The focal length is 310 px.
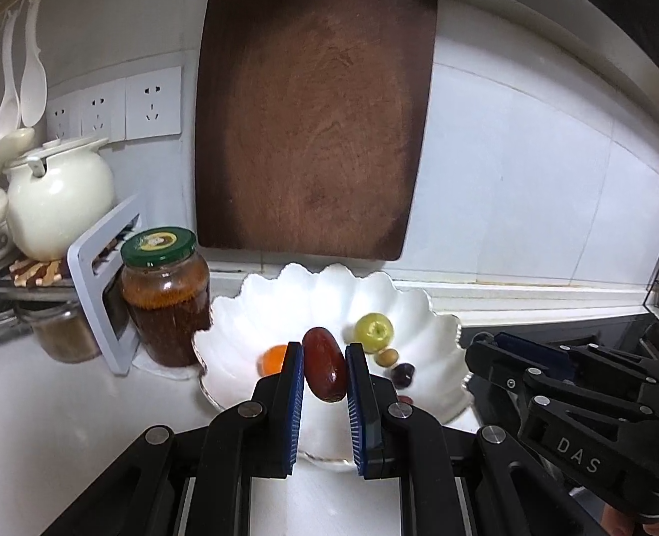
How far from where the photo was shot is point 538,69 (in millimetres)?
298

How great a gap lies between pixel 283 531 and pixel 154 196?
417 millimetres

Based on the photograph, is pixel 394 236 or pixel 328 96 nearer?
pixel 328 96

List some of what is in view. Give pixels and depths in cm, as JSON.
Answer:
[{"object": "dark red oblong fruit", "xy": [325, 371], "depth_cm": 11.5}]

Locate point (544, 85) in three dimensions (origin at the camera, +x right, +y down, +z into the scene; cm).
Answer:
(31.9, -27.0, 30.9)

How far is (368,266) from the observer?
0.437 metres

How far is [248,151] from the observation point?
325 mm

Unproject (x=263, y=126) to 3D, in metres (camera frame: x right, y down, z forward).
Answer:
(-0.074, -0.158, 0.312)

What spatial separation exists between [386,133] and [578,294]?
52.3 cm

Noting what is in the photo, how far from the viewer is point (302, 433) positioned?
0.836 ft

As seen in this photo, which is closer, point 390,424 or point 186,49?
point 390,424

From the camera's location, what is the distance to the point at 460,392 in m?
0.250

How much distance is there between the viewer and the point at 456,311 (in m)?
0.467

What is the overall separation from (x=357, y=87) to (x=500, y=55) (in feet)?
0.722

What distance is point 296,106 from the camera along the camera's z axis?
0.999 feet

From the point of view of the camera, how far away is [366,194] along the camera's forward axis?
35.6 cm

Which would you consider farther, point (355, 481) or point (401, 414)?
point (355, 481)

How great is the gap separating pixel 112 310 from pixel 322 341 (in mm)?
272
